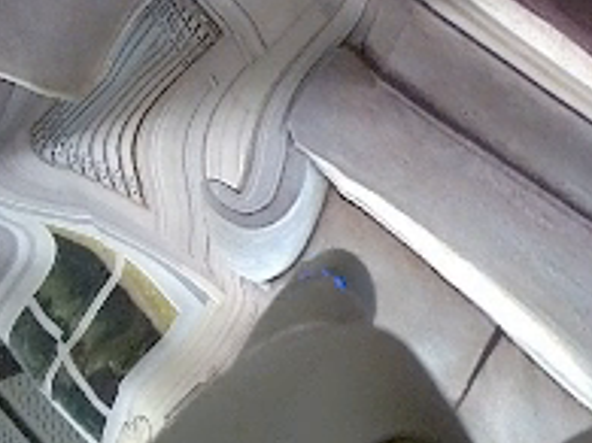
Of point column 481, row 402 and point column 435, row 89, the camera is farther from point column 481, row 402.
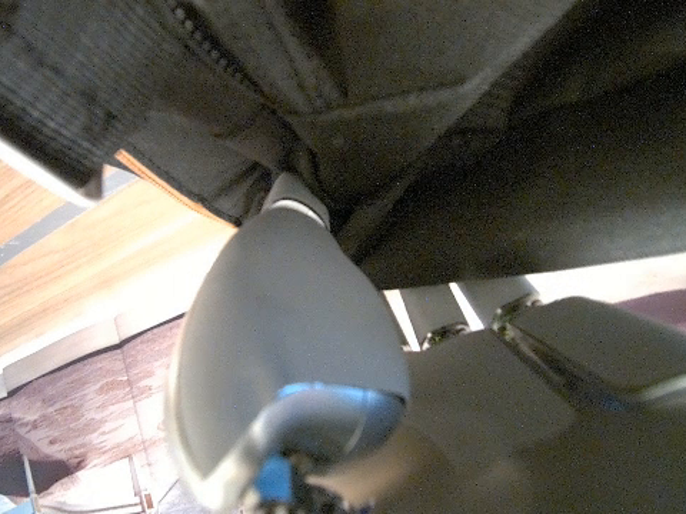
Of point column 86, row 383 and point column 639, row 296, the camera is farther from point column 86, row 383.
